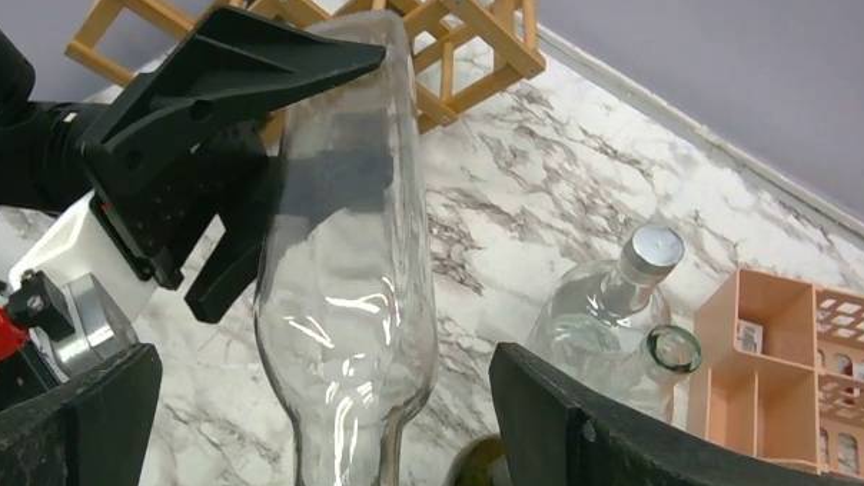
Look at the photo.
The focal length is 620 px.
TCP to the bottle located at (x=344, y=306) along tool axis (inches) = 1.2
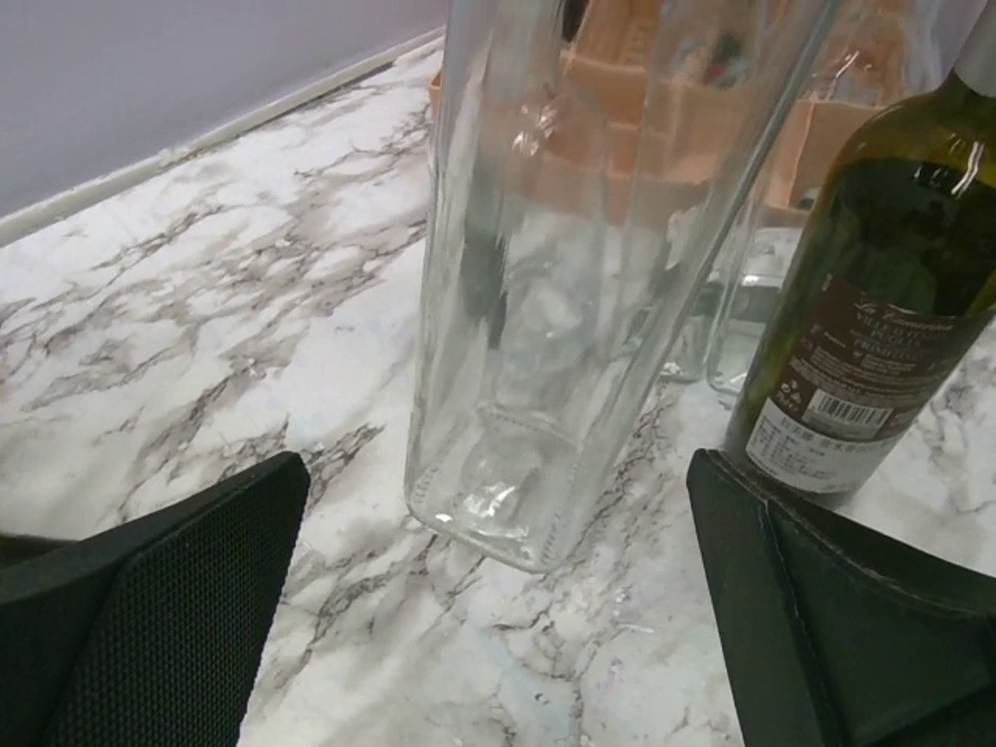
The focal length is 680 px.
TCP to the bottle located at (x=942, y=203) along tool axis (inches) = 3.6
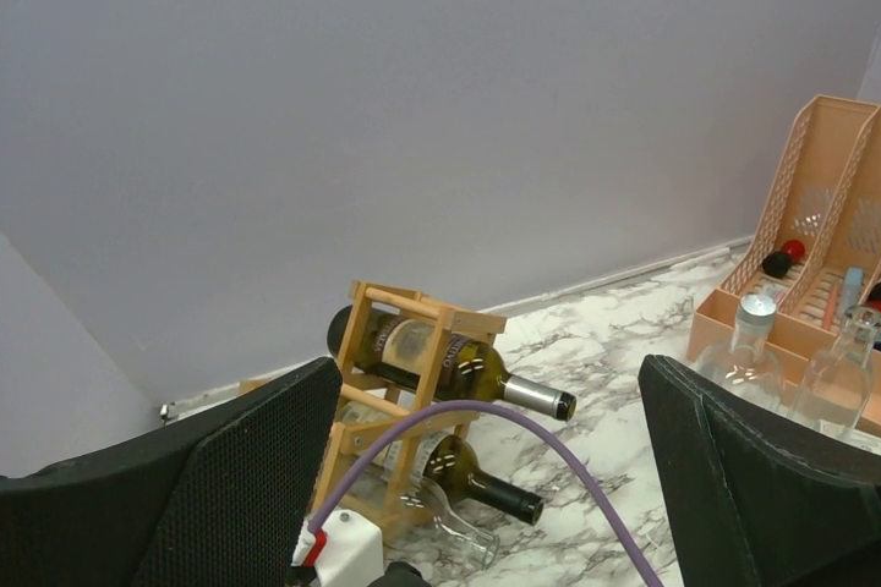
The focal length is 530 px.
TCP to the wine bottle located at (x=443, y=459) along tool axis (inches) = 5.6
